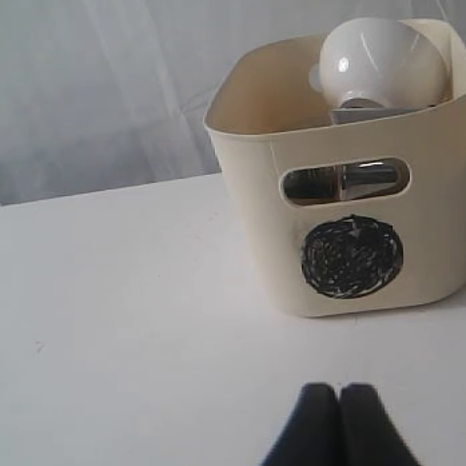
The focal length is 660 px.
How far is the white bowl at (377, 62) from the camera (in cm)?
54.3
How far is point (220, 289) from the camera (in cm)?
52.1
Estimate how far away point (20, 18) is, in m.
0.72
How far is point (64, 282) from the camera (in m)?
0.57
